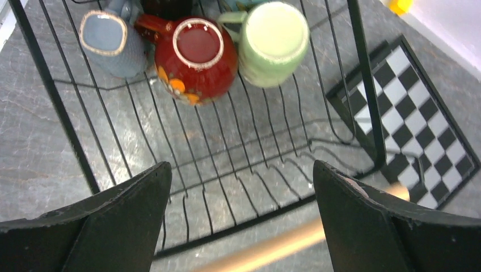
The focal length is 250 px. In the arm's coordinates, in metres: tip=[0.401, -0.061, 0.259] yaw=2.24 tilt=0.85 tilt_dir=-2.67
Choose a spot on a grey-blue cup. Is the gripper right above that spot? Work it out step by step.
Grey-blue cup: at (112, 43)
Going straight down, the gripper lands at: (208, 140)
Offset right in the picture ≈ -0.105 m
Offset up in the picture ≈ 0.109 m
Picture right, in the arm's axes = (cos(yaw), sin(yaw)) = (cos(2.24), sin(2.24)) = (-0.620, 0.784)
Picture up, in the arm's axes = (-sin(yaw), cos(yaw)) = (-0.784, -0.620)
Move = offset right · picture right + offset up · picture up = -0.105 · (-0.620, 0.784) + 0.109 · (-0.784, -0.620) = (-0.020, -0.150) m
Target = tip + move = (0.401, -0.061) + (-0.020, -0.150) = (0.381, -0.211) m
Length of the move = √((-0.020)² + (-0.150)²) = 0.151 m
Lined up (within 0.02 m)? 0.151 ≥ 0.02, so no
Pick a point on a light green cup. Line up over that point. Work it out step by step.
Light green cup: at (271, 38)
Going straight down, the gripper lands at: (208, 140)
Offset right in the picture ≈ 0.062 m
Offset up in the picture ≈ 0.124 m
Picture right, in the arm's axes = (cos(yaw), sin(yaw)) = (cos(2.24), sin(2.24)) = (-0.620, 0.784)
Picture up, in the arm's axes = (-sin(yaw), cos(yaw)) = (-0.784, -0.620)
Move = offset right · picture right + offset up · picture up = 0.062 · (-0.620, 0.784) + 0.124 · (-0.784, -0.620) = (-0.136, -0.028) m
Target = tip + move = (0.401, -0.061) + (-0.136, -0.028) = (0.265, -0.089) m
Length of the move = √((-0.136)² + (-0.028)²) = 0.139 m
Lined up before the move (within 0.02 m)? 0.139 ≥ 0.02, so no
